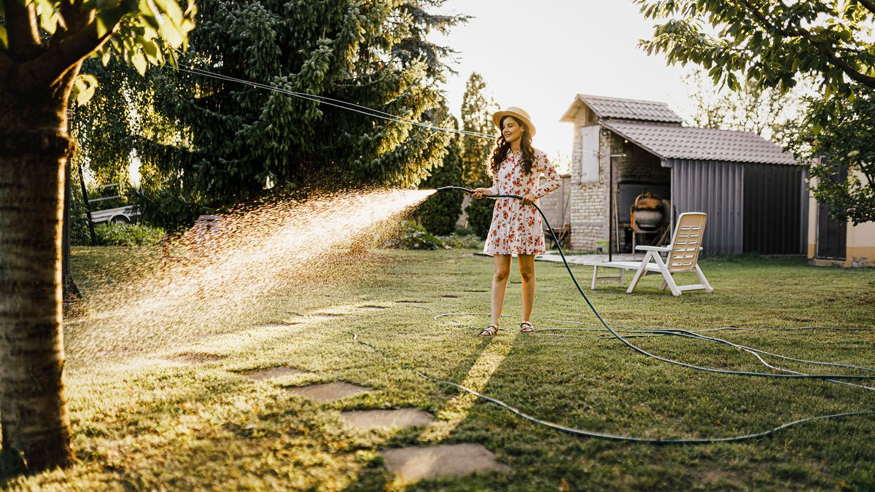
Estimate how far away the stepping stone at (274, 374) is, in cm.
333.8
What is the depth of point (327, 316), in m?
5.457
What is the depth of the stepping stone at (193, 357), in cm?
374.8
